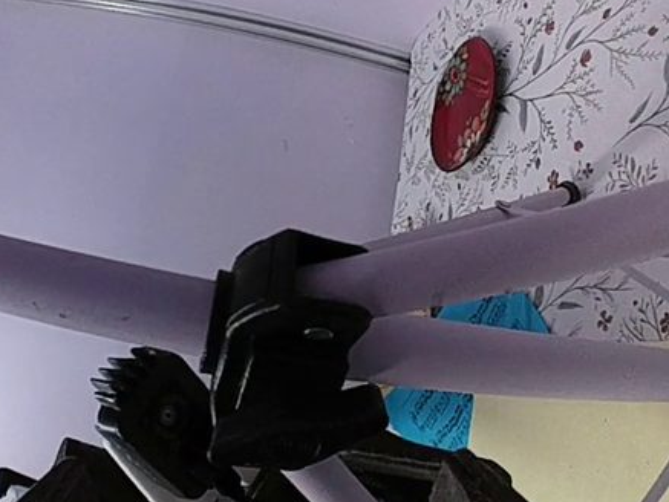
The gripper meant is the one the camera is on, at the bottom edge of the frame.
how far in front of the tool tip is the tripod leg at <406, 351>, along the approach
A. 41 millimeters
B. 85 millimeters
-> A. 41 millimeters
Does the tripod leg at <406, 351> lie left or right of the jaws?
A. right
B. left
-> A. right
